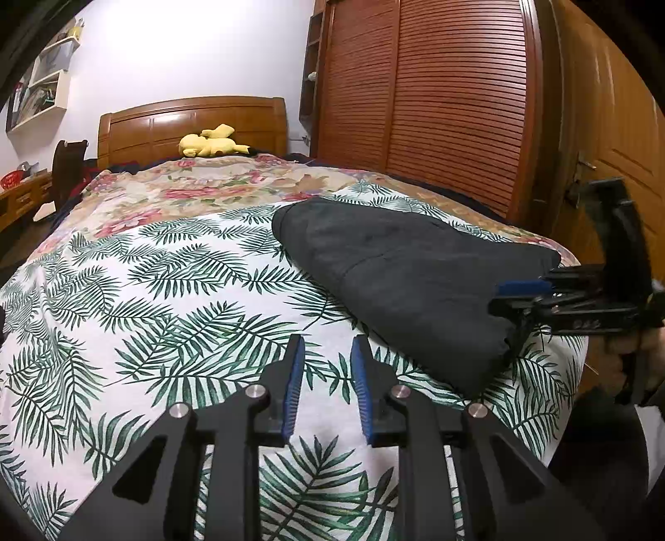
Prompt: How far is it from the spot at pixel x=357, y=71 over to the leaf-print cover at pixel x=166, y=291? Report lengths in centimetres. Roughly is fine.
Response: 151cm

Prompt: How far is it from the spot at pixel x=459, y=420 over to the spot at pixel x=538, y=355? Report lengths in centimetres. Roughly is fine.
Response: 25cm

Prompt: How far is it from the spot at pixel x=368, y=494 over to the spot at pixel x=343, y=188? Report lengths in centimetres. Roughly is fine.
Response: 81cm

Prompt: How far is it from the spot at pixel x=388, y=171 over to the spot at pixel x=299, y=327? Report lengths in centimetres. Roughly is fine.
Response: 110cm

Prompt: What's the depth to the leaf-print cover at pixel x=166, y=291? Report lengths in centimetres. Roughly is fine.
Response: 29cm

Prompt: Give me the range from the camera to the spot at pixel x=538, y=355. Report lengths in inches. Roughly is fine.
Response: 8in

